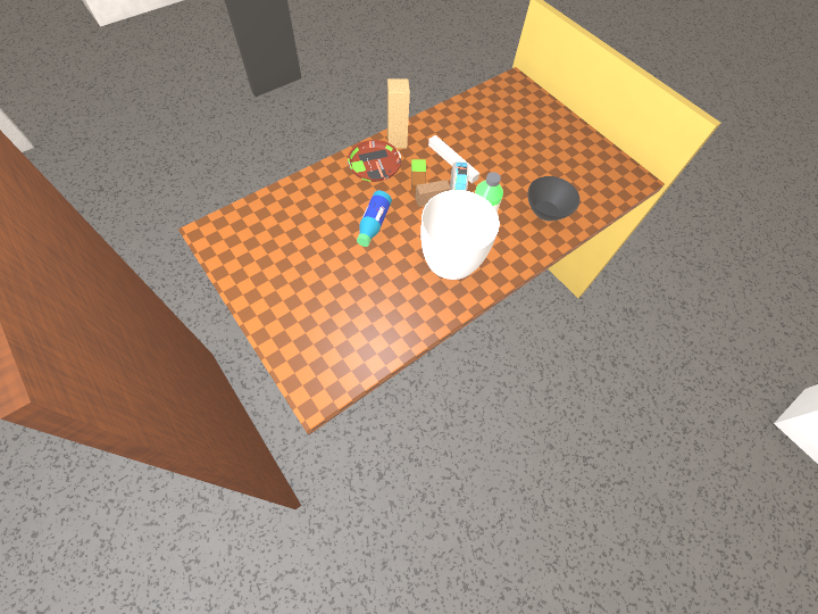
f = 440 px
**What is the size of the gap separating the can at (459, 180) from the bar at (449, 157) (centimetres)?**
around 1.6 centimetres

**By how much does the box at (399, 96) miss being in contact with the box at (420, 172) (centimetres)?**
around 6.5 centimetres

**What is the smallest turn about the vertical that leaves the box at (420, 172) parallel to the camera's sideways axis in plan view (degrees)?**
around 90 degrees

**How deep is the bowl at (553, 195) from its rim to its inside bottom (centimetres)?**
around 5.4 centimetres

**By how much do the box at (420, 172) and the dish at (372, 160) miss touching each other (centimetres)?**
around 2.7 centimetres

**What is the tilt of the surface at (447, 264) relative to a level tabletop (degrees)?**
around 85 degrees

